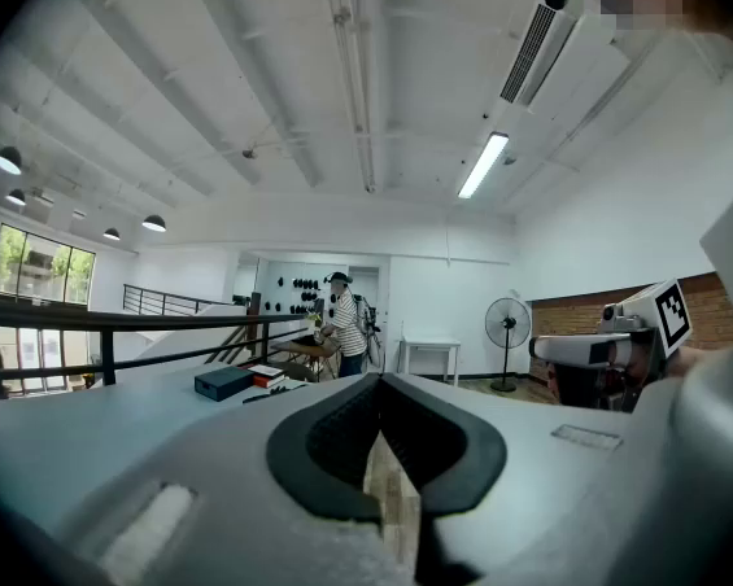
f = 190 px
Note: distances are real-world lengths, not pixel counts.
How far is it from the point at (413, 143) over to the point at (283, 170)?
The point at (413, 143) and the point at (283, 170) are 254.4 cm apart.
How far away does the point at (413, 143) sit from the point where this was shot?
From the lens, the point at (413, 143) is about 232.5 cm away.
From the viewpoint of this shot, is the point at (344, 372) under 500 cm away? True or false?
true
